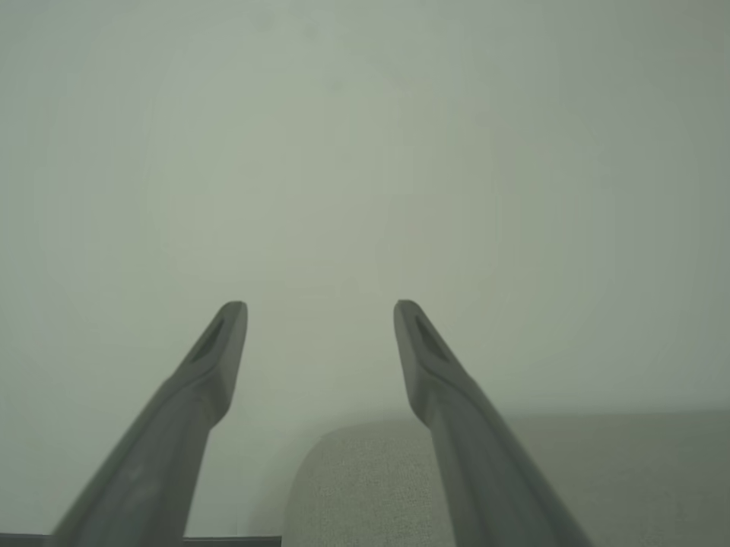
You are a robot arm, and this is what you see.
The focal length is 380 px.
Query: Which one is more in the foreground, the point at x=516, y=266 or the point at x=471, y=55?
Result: the point at x=471, y=55
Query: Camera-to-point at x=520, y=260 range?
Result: 46.4 centimeters
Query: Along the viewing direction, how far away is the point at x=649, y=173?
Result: 44.3 centimeters
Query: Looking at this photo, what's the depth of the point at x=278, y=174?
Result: 40.3 centimeters
